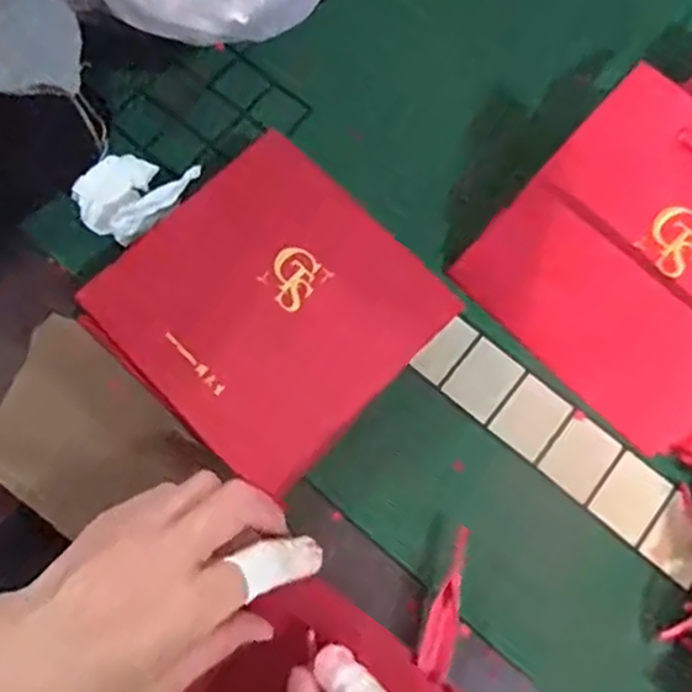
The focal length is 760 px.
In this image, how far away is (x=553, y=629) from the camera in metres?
0.399

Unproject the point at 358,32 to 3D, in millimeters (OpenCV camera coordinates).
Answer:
(6, -186, 443)

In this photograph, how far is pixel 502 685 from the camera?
0.391 metres

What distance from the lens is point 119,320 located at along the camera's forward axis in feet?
1.226

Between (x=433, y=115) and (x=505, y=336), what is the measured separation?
0.140 meters

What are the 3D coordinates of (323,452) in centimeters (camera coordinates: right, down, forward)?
(-1.3, 5.3, 38.5)

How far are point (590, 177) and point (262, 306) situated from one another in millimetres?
174

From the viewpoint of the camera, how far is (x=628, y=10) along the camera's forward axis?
484 millimetres

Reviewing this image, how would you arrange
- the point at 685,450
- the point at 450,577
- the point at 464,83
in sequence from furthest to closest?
1. the point at 464,83
2. the point at 685,450
3. the point at 450,577

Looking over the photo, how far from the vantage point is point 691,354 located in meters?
0.397

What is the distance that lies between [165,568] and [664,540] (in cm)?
25.4

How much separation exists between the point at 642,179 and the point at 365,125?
0.506ft

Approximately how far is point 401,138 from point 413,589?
0.251 m

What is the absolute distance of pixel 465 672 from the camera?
38.8 centimetres

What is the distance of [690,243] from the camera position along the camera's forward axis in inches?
15.24

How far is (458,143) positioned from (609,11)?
0.430 ft

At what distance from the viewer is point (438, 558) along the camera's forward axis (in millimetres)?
392

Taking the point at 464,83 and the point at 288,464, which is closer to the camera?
the point at 288,464

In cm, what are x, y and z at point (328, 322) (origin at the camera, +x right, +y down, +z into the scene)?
(-1.0, -1.3, 38.5)

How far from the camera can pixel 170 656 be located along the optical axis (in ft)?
0.983

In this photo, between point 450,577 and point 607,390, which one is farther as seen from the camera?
point 607,390

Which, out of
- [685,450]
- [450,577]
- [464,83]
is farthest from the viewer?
[464,83]
